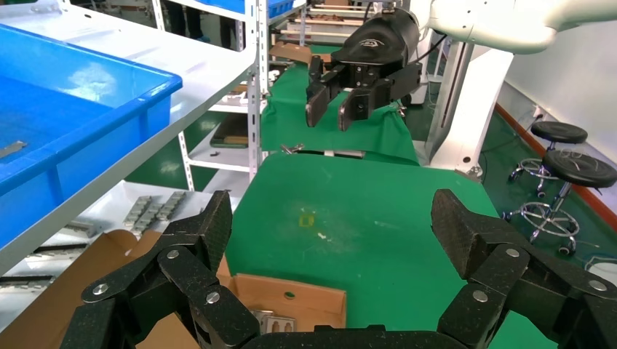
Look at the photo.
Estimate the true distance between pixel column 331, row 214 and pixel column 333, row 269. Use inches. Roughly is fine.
about 6 inches
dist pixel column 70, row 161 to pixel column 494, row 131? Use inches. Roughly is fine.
about 142 inches
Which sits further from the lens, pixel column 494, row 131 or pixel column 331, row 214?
pixel column 494, row 131
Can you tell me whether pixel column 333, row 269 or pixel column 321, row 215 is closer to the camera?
pixel column 333, row 269
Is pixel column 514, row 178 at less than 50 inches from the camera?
no
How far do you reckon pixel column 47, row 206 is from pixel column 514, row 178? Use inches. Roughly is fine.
about 110 inches
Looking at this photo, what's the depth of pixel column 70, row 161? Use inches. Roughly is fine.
about 11 inches
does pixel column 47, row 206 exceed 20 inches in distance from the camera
no
